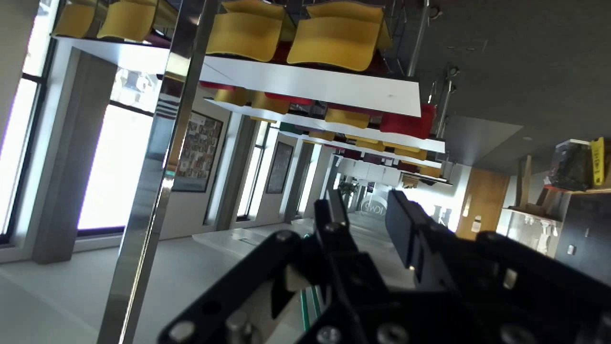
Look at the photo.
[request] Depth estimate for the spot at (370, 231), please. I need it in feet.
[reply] 25.9 feet.
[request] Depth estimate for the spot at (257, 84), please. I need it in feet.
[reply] 8.5 feet.
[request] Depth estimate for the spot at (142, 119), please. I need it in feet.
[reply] 14.3 feet.
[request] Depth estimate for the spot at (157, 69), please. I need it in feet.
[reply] 10.0 feet.
